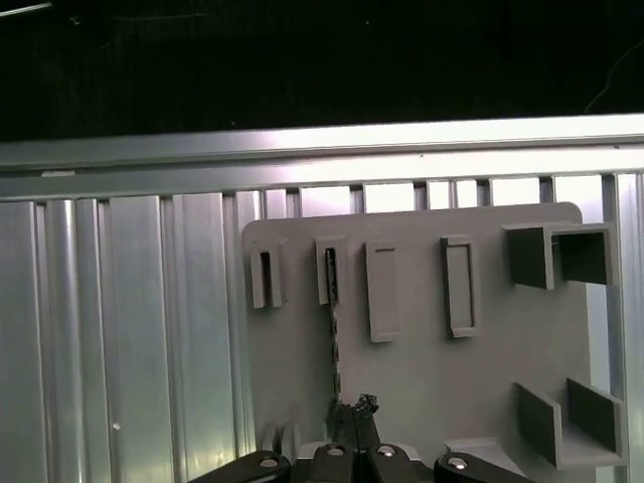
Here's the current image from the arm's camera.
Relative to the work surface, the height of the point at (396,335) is 2 cm.
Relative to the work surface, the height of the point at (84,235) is 0 cm.
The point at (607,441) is 4 cm above the work surface.
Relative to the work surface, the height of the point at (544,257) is 4 cm.
